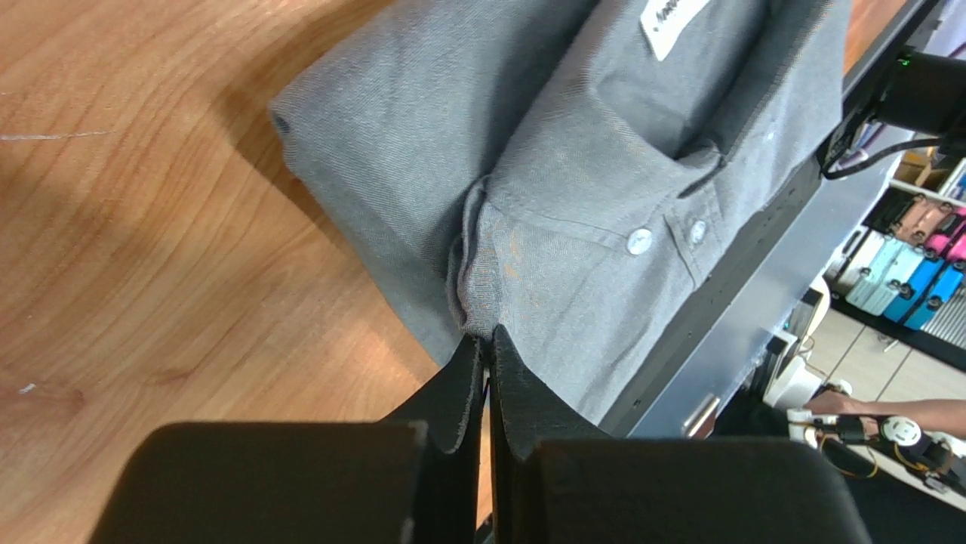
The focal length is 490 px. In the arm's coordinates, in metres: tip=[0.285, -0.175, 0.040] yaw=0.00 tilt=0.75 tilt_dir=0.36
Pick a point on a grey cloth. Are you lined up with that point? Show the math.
Grey cloth: pixel (538, 168)
Where the gripper would land if lowered vertically: (454, 312)
Error right in the picture ~ 0.027 m
Error up in the picture ~ 0.044 m
Picture right, in the arm's axes = (cos(yaw), sin(yaw)) = (cos(0.00), sin(0.00)) = (1.000, 0.000)
Picture up, in the arm's axes = (-sin(yaw), cos(yaw)) = (0.000, 1.000)
Move = error right * picture right + error up * picture up = 0.027 * (1.000, 0.000) + 0.044 * (0.000, 1.000) = (0.027, 0.044) m
Target = tip + move = (0.285, -0.175) + (0.027, 0.044) = (0.312, -0.131) m
Distance to move = sqrt(0.027**2 + 0.044**2) = 0.052 m
Lined up (within 0.02 m)? 0.052 >= 0.02, so no
